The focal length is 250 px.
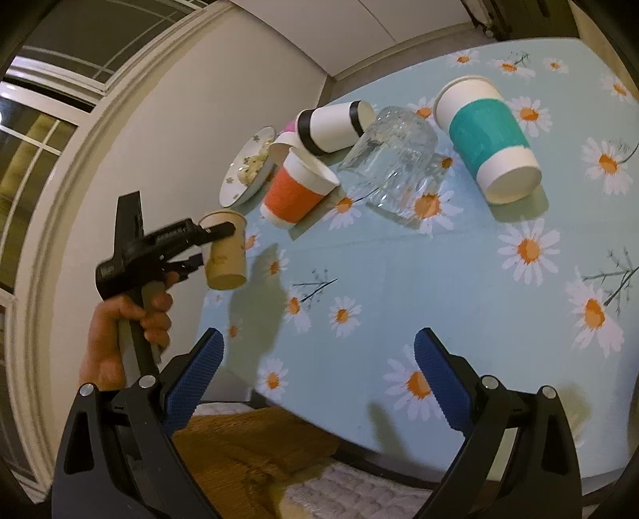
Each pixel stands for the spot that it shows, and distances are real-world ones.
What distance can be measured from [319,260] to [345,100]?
30.4cm

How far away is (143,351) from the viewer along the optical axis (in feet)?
0.648

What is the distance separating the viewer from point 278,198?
0.963 ft

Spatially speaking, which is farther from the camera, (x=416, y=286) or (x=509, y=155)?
(x=416, y=286)

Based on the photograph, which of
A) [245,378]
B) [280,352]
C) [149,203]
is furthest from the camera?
[149,203]

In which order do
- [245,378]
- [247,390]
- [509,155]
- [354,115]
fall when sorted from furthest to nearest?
[247,390] → [245,378] → [354,115] → [509,155]

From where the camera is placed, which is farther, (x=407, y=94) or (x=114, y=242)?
(x=407, y=94)

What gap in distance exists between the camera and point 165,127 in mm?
644

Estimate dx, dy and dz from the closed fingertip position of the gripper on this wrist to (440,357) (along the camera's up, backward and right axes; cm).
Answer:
(0.0, 4.5, 4.9)

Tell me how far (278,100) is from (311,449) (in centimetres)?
136.9

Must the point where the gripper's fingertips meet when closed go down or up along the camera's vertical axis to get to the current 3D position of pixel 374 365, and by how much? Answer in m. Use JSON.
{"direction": "down", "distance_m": 0.052}

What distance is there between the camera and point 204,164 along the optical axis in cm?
77.1

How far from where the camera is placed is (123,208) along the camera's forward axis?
8.41 inches

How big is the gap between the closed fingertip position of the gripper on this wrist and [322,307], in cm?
13.5

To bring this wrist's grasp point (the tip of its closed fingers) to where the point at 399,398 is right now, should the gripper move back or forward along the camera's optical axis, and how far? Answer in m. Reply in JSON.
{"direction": "forward", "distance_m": 0.045}

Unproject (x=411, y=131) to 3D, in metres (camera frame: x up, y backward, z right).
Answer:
(0.119, -0.183, 0.084)

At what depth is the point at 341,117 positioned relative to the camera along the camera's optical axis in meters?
0.258

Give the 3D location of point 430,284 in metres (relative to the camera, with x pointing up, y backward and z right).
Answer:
(-0.015, -0.189, 0.095)

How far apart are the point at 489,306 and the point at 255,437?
42.3cm

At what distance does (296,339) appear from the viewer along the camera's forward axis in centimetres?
27.8

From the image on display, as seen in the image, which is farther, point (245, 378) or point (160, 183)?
point (160, 183)

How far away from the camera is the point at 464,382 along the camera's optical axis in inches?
2.65

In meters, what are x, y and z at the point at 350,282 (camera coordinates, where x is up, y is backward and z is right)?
(-0.017, -0.249, 0.035)

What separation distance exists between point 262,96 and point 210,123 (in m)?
0.345

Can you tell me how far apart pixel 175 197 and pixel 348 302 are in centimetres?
72.4

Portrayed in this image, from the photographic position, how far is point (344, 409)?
0.204 meters
